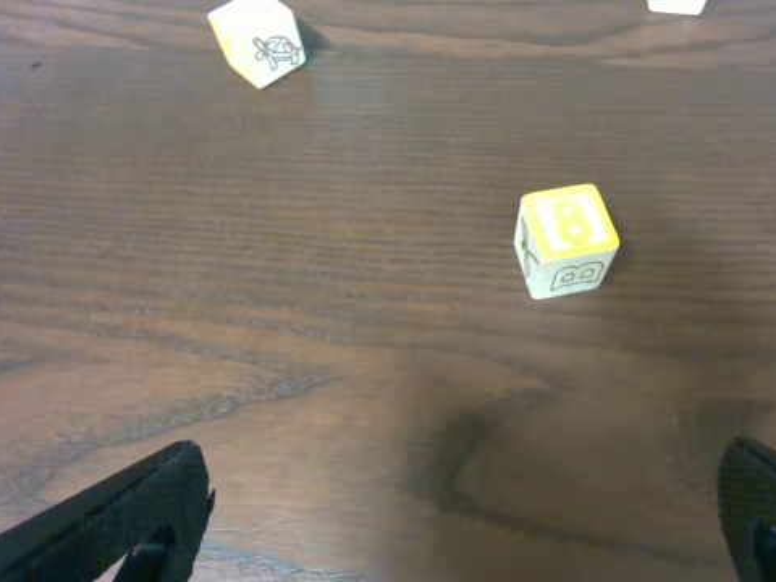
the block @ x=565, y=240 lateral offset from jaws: 3.9 centimetres to the right.
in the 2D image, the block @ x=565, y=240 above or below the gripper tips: Above.
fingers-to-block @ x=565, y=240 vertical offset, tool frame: 0.9 centimetres up.
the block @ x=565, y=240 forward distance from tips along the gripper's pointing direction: 10.6 centimetres.
